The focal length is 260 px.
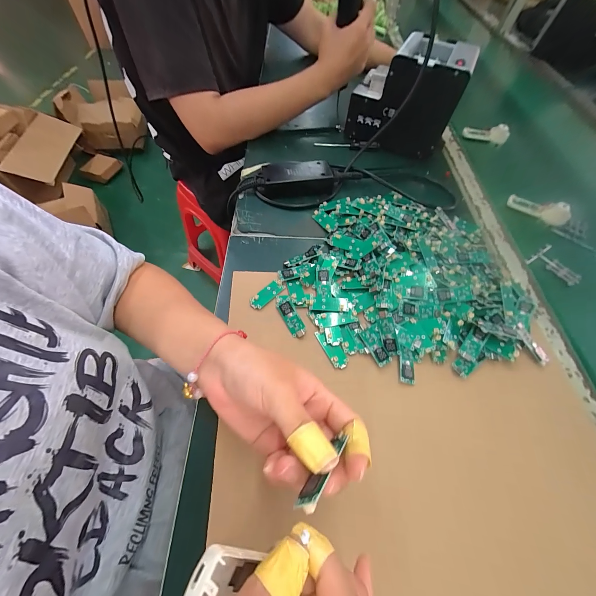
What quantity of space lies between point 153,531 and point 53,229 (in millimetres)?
303

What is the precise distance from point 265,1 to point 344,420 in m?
0.830

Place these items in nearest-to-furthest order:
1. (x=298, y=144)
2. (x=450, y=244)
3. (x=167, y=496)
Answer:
(x=167, y=496), (x=450, y=244), (x=298, y=144)

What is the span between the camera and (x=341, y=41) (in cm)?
58.9

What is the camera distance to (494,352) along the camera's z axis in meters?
0.311

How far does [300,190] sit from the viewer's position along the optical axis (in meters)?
0.443

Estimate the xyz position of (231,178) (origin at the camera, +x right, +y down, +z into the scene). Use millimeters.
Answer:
(-174, -313, 695)

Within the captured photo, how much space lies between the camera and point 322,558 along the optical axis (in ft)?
0.415

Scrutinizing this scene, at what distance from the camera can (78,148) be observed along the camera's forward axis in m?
1.442

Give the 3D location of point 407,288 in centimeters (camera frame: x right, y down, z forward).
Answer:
(13.7, -1.2, 33.2)

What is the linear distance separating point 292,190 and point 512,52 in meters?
1.089

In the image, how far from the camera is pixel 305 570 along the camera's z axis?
0.407 feet

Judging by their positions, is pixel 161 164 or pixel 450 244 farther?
pixel 161 164

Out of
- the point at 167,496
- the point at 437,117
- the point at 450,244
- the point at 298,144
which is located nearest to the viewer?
the point at 167,496

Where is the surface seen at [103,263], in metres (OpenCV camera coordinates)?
(-0.187, -0.033, 0.256)

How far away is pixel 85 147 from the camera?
4.726ft

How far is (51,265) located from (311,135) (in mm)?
508

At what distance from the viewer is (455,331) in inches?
12.62

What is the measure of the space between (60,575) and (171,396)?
19.3 centimetres

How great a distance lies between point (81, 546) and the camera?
19.4cm

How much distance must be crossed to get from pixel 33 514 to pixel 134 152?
1.814 metres

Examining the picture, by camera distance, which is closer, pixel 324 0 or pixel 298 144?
pixel 298 144
